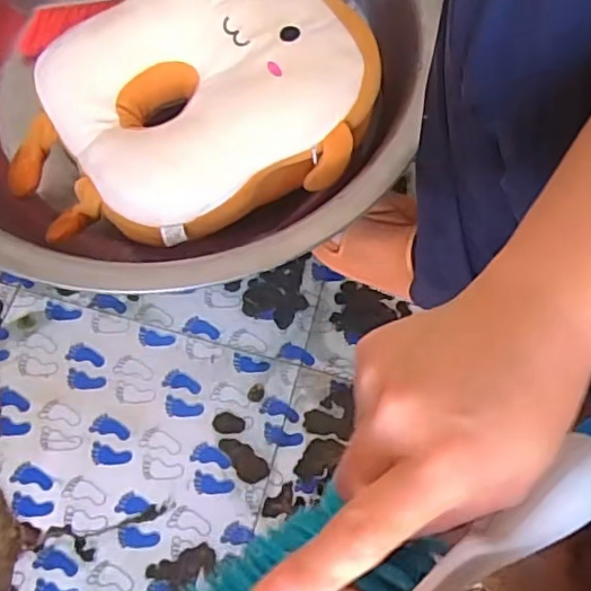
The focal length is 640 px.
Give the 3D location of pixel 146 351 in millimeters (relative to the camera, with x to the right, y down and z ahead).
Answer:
(-152, 56, 659)

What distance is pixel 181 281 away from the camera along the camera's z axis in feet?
1.720

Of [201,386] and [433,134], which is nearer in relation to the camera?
[433,134]

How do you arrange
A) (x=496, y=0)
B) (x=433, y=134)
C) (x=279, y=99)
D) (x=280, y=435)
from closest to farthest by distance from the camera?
1. (x=496, y=0)
2. (x=433, y=134)
3. (x=279, y=99)
4. (x=280, y=435)

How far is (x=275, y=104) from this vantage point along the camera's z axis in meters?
0.565

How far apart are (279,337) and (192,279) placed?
16.7 centimetres

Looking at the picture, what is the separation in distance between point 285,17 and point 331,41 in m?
0.052

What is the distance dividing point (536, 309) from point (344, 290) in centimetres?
46.2

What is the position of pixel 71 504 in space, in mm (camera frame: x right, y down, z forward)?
(-205, 191, 599)

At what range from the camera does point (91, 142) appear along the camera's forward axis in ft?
2.059

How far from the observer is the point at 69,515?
0.595m

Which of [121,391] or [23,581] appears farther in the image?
[121,391]

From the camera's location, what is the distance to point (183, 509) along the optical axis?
1.967 ft

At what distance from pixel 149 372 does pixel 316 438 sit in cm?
17.9

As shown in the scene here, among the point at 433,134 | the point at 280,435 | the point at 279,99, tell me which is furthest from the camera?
the point at 280,435

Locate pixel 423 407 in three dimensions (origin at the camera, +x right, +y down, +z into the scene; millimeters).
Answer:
(43, 38, 216)

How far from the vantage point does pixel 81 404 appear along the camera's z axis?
634mm

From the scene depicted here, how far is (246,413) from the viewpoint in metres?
0.637

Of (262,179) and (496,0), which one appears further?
(262,179)

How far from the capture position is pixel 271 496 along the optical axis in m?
0.606

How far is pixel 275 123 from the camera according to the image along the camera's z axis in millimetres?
568

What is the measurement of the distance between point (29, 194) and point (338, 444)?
398mm

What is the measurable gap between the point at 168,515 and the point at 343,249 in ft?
1.008
